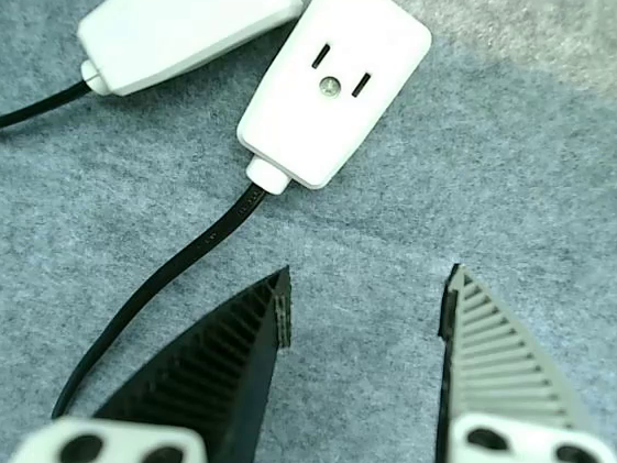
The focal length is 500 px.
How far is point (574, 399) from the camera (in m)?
0.084
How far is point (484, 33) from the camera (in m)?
0.141
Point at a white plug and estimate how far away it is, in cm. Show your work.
Pixel: (355, 47)
Endpoints: (276, 57), (373, 126)
Apparent size = √((373 - 276)² + (126 - 57)²) = 119 px
Real size ≈ 3.1 cm
Depth = focal length × real size / apparent size = 500 × 3.1 / 119 = 13.0 cm
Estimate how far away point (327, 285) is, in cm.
17.0
